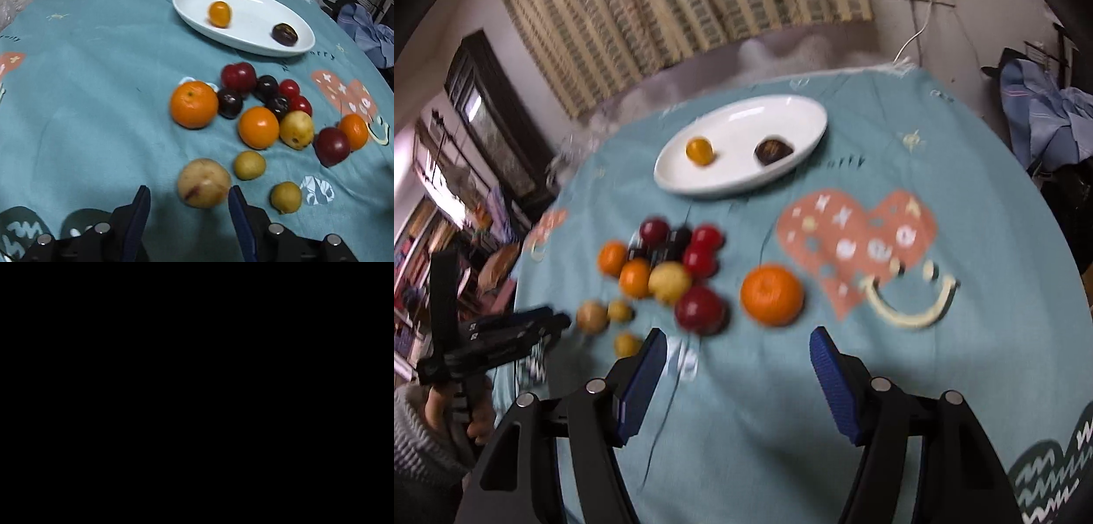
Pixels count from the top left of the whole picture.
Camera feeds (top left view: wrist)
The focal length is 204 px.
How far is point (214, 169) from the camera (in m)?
0.148
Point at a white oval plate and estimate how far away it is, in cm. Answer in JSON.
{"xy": [255, 18], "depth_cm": 32.7}
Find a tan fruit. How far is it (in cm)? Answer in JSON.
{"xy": [204, 183], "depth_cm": 14.1}
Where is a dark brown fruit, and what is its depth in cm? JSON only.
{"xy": [285, 34], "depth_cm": 27.1}
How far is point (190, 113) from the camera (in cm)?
17.4
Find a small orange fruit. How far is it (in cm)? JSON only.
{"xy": [220, 14], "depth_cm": 26.9}
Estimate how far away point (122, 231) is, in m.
0.077
